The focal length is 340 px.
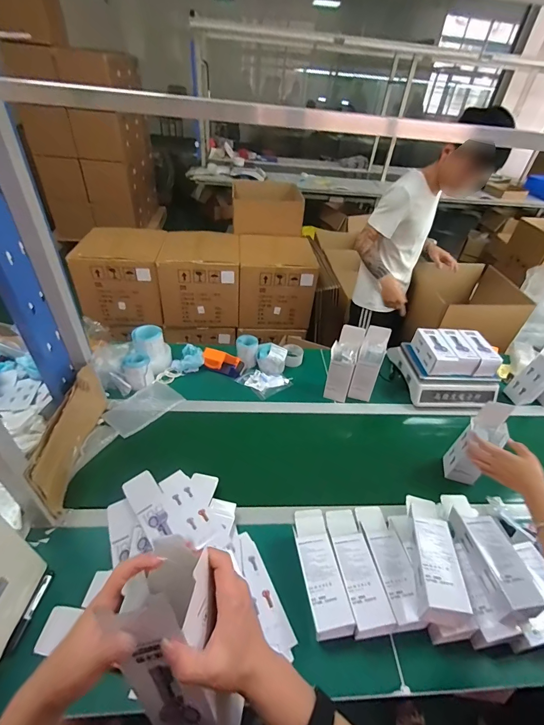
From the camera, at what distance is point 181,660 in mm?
313

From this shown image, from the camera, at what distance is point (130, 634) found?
301mm

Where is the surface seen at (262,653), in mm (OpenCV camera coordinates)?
(-10, 309, 357)

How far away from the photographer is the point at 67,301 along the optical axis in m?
0.82

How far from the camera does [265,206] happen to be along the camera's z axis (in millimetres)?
1907

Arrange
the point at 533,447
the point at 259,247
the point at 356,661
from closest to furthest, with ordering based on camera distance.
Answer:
the point at 356,661 → the point at 533,447 → the point at 259,247

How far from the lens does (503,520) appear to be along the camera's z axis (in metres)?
0.81

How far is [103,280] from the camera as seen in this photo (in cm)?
157.8

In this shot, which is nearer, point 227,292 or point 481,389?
point 481,389

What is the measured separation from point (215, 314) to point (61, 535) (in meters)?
1.20

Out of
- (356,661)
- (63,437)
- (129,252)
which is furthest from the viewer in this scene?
(129,252)

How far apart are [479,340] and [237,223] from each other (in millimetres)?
1323

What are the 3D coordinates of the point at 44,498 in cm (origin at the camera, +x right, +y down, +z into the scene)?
(-47.1, 28.1, 69.7)

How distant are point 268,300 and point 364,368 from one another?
79.8cm

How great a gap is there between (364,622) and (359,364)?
65.4 cm

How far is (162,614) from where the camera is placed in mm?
311

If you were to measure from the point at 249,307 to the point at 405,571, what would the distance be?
1330mm

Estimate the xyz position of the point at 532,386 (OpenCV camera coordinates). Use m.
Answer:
(0.862, 0.081, 1.113)

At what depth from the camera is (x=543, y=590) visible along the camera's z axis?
2.223 ft

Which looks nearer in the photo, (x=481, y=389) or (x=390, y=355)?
(x=481, y=389)

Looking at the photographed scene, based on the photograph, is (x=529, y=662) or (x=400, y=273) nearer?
(x=529, y=662)

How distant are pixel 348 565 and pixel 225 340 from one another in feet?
4.46

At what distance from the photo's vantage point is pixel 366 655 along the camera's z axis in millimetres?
631
